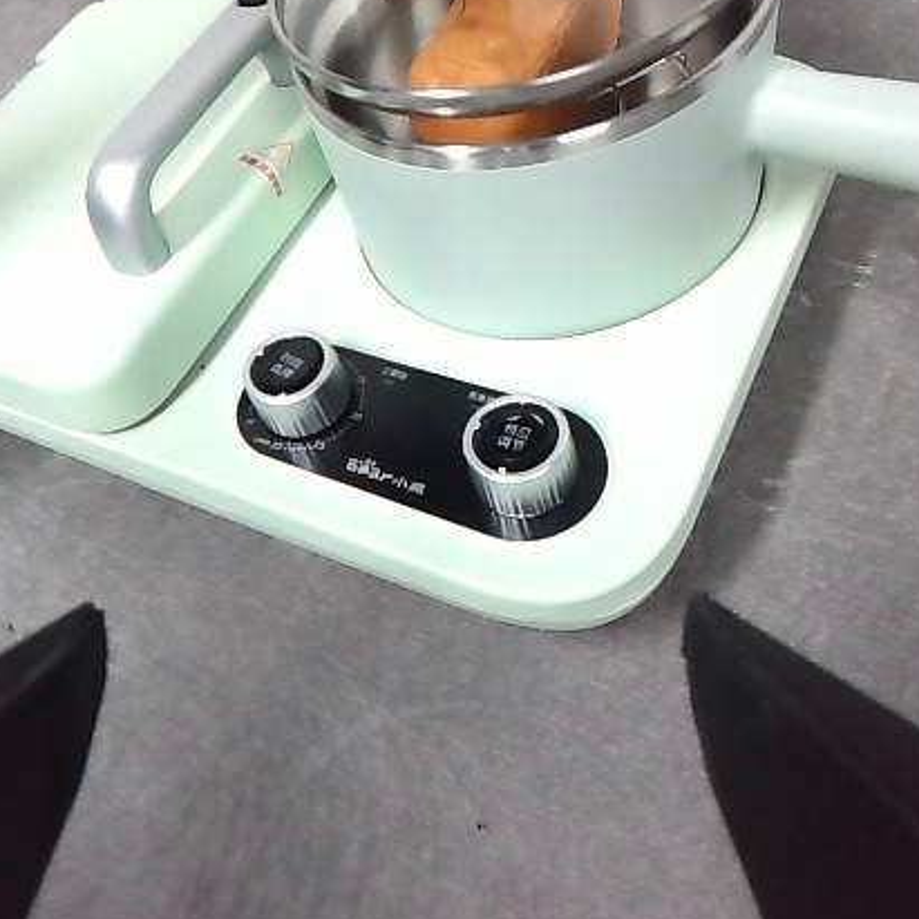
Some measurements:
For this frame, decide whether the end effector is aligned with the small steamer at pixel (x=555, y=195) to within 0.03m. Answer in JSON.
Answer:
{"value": false}
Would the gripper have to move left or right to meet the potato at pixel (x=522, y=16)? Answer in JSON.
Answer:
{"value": "right"}
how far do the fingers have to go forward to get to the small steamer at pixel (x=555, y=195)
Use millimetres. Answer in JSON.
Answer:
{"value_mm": 194}
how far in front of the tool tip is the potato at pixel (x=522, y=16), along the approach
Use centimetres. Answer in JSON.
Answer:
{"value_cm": 23.5}
